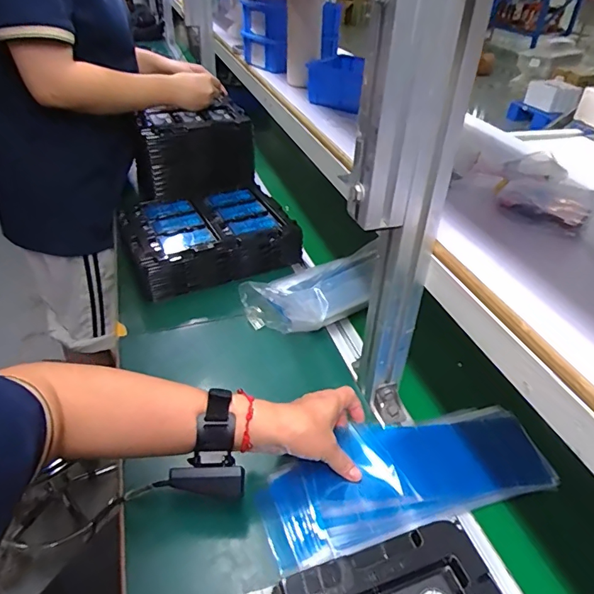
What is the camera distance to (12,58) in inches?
27.73

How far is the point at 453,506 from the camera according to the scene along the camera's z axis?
469 mm

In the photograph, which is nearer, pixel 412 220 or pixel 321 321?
pixel 412 220

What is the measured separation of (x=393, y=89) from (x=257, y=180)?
618 mm

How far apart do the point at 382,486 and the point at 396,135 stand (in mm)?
350

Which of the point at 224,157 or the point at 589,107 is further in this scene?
the point at 589,107

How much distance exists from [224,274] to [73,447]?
0.417 meters

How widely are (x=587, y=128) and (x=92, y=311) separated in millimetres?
1653

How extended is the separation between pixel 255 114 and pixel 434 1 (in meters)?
1.335

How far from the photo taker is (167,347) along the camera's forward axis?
2.266 feet

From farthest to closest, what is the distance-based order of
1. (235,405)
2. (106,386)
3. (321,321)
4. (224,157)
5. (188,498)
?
(224,157) → (321,321) → (188,498) → (235,405) → (106,386)

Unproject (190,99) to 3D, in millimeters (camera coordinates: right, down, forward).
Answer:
(-216, -399, 927)

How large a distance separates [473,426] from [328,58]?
0.690 metres

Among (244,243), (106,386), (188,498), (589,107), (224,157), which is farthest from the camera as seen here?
(589,107)

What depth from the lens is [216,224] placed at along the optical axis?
31.18 inches

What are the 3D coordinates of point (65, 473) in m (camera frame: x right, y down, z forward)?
(-0.568, 0.432, 1.123)

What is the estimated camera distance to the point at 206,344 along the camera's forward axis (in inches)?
27.13

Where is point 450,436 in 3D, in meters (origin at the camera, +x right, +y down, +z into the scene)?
(0.179, 0.163, 0.535)

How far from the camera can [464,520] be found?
1.527 feet

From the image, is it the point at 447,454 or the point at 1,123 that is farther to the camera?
the point at 1,123

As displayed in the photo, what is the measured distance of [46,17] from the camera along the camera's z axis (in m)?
0.761

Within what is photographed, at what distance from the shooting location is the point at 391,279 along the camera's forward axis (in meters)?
0.472

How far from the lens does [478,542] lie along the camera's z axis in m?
0.453
